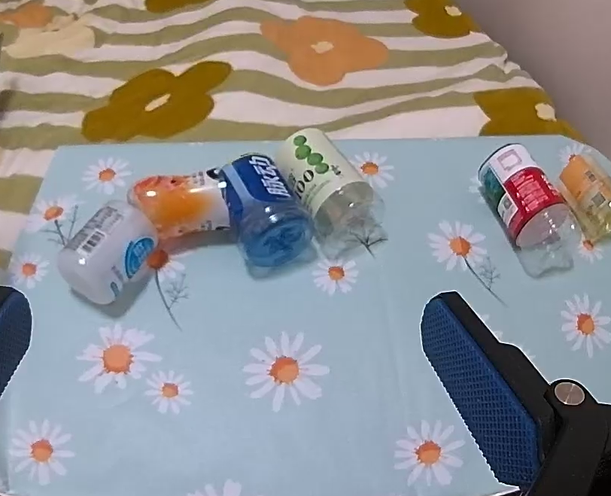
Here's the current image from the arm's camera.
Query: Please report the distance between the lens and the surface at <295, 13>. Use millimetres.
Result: 1049
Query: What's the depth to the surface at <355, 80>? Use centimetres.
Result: 91.4
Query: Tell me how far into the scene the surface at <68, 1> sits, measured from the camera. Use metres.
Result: 1.071
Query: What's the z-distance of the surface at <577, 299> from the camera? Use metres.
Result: 0.406
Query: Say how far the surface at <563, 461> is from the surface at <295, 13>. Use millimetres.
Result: 1163
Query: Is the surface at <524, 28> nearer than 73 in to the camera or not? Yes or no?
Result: yes
